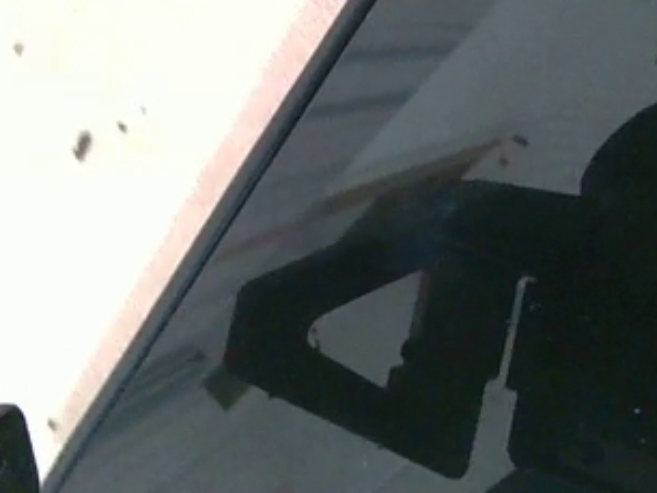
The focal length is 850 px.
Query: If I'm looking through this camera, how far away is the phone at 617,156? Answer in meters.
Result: Maybe 0.092 m.
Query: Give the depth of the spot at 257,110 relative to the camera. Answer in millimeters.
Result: The camera is 116 mm from the spot at 257,110.
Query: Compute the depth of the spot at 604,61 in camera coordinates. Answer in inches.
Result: The spot at 604,61 sits about 3.6 in away.
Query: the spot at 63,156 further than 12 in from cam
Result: no
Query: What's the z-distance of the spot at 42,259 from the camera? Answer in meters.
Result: 0.139 m from the camera.
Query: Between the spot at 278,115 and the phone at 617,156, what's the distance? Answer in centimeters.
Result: It's about 4.5 cm.
